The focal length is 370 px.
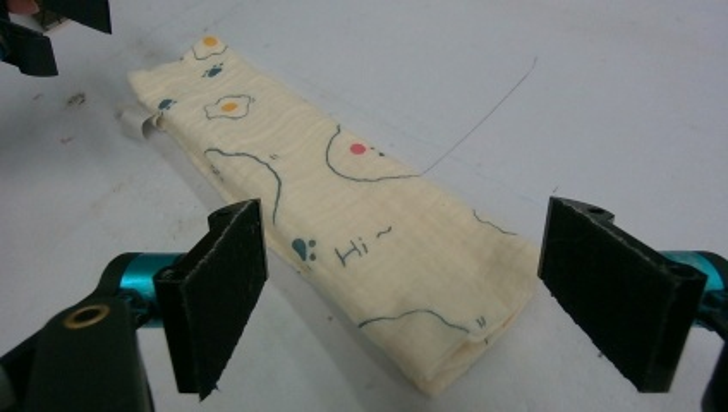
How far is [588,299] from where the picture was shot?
0.08 meters

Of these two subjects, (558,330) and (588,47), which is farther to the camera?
(588,47)

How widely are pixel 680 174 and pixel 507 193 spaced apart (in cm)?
7.5

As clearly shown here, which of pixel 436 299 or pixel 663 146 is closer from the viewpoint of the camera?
pixel 436 299

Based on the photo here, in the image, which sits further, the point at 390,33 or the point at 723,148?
the point at 390,33

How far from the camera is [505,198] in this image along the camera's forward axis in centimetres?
17.7

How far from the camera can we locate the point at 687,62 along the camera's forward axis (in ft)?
0.66

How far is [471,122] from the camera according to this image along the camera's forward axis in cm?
20.9

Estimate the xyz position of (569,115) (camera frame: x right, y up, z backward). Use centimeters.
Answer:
(11.0, 4.8, -19.8)

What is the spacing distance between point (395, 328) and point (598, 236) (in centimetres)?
7.1

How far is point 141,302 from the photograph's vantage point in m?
0.07

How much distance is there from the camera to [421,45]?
10.21 inches

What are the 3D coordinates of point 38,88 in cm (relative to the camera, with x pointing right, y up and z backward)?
(-30.3, 10.9, -34.6)

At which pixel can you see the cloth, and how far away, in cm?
(344,224), 15.9 cm

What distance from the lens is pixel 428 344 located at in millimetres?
120

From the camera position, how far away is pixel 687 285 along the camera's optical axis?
0.205 ft

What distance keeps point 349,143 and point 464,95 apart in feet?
0.28

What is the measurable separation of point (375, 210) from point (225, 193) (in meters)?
0.10
